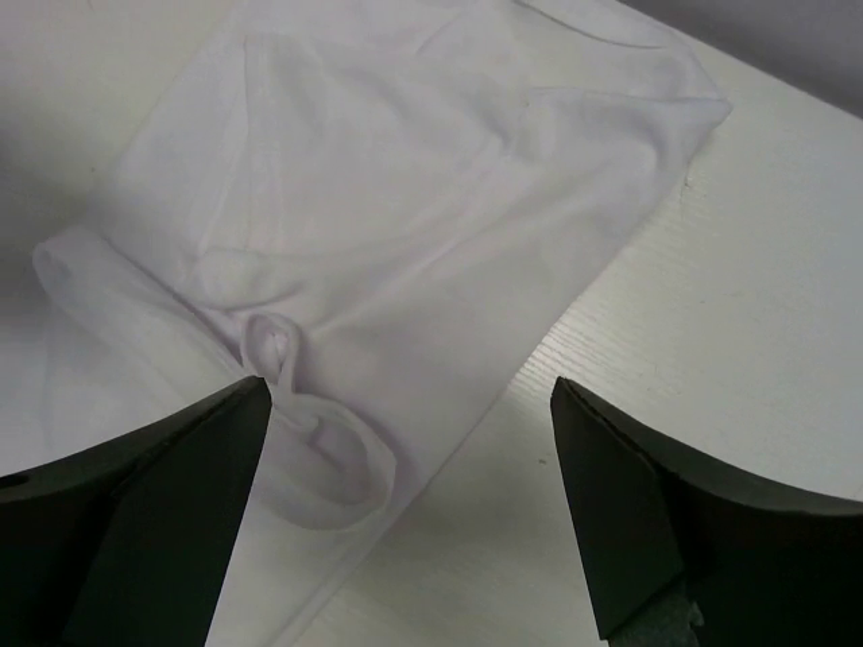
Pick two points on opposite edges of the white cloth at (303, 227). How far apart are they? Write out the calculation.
Actual span: about 22.1 cm
Edge pixels: (158, 107), (500, 389)
Apparent span = sqrt((500 - 158)^2 + (389 - 107)^2) = 443 px
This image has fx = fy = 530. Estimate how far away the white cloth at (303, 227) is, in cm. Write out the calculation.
Depth = focal length * actual span / apparent span = 530 * 22.1 / 443 = 26.4 cm
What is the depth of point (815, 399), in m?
0.236
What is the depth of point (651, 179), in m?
0.246
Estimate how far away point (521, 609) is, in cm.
23.8
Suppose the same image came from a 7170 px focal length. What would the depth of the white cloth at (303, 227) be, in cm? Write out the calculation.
Depth = focal length * actual span / apparent span = 7170 * 22.1 / 443 = 357.7 cm
